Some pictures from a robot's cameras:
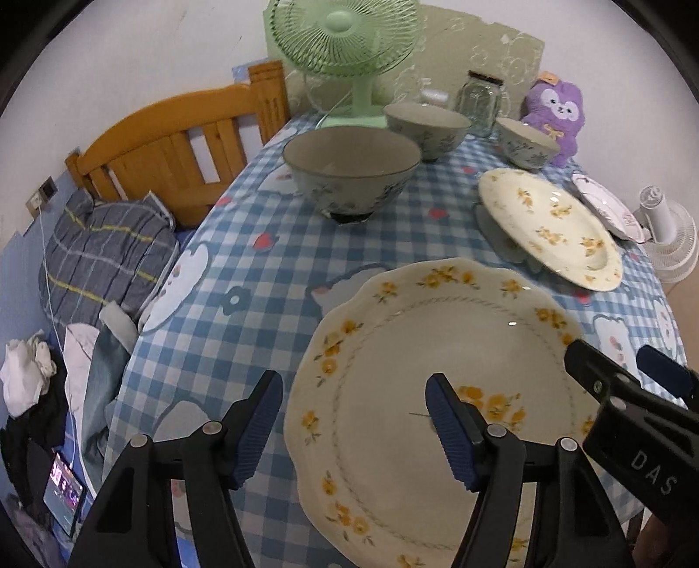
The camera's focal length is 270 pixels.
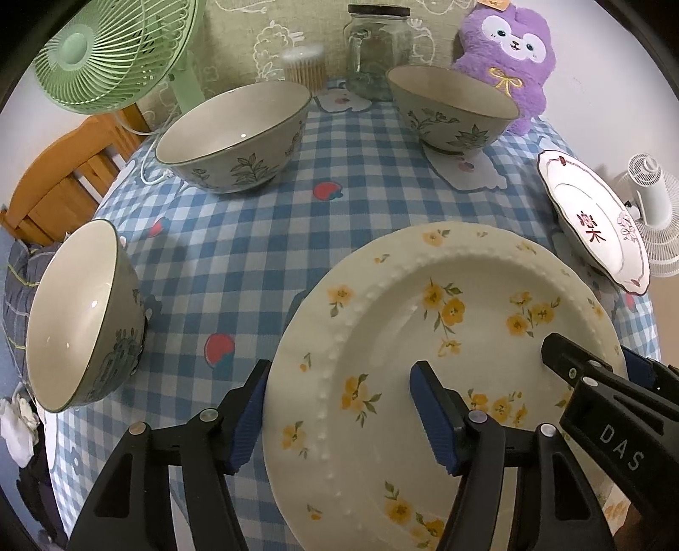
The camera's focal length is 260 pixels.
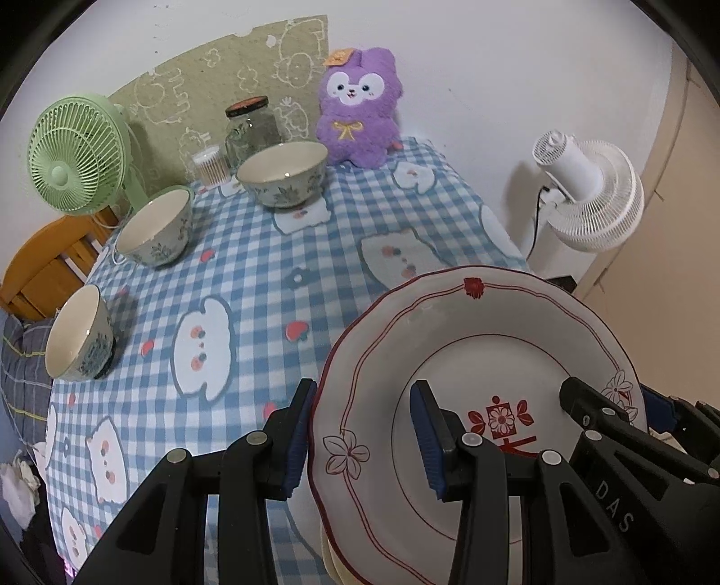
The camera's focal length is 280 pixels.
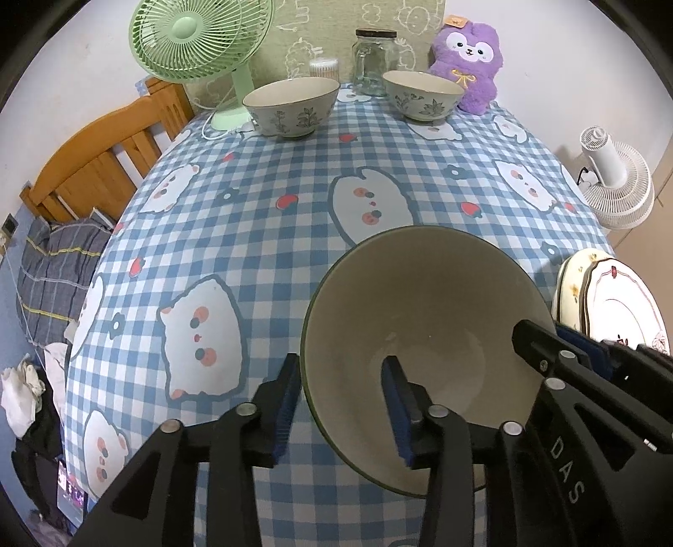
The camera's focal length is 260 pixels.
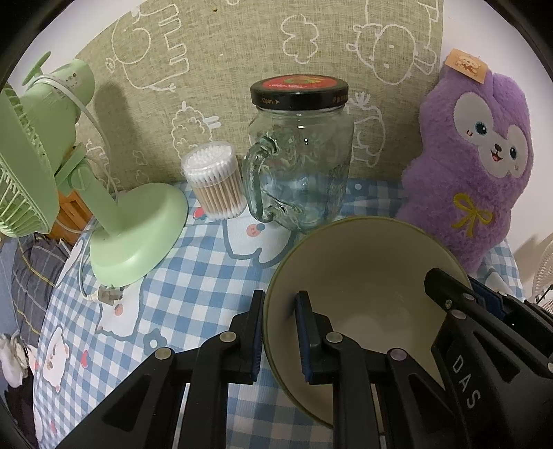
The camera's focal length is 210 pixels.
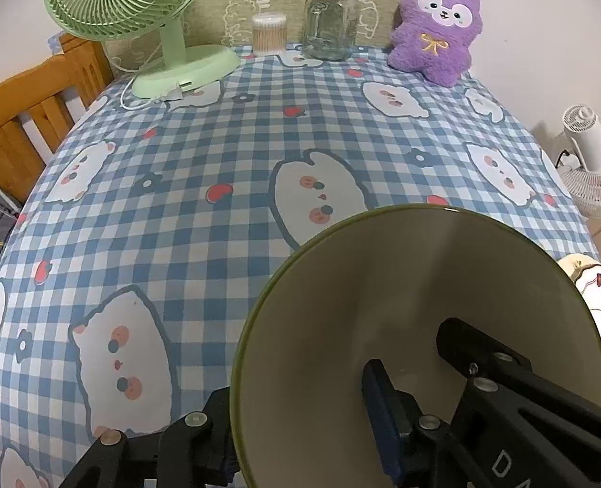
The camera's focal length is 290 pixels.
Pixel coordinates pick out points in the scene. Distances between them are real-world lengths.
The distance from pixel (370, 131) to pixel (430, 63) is 23.2 centimeters.
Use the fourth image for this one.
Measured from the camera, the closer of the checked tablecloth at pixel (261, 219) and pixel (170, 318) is pixel (170, 318).
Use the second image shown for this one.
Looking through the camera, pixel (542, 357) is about 11.7 centimeters away.
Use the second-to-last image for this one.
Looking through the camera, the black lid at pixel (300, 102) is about 10.8 centimeters away.
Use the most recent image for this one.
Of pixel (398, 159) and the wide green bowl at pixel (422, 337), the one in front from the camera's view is the wide green bowl at pixel (422, 337).
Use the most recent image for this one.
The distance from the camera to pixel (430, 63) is 37.3 centimeters.
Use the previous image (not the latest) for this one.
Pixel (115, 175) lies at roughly 29.3 centimeters from the camera.
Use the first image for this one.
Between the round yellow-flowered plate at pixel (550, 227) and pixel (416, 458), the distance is 30.1 centimeters.
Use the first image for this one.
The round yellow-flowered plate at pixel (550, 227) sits 25.4 centimeters from the camera.
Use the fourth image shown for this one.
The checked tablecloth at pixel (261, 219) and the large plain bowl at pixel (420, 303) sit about 16.9 centimeters from each other.
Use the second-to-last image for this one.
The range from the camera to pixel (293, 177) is 15.6 centimeters.
